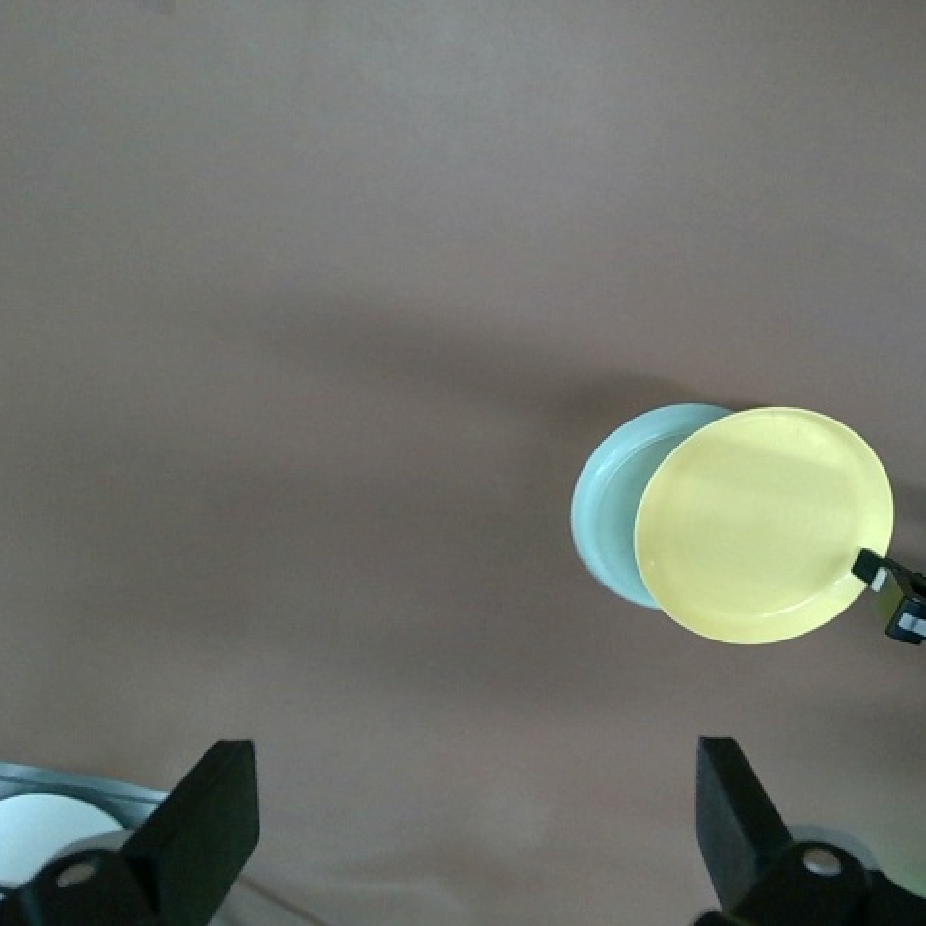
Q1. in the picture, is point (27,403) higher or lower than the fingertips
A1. Higher

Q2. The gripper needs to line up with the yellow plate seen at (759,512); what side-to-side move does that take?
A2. Right 17.9 cm

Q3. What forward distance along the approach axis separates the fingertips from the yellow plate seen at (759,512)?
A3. Around 37.5 cm

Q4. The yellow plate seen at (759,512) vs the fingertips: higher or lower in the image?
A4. Higher

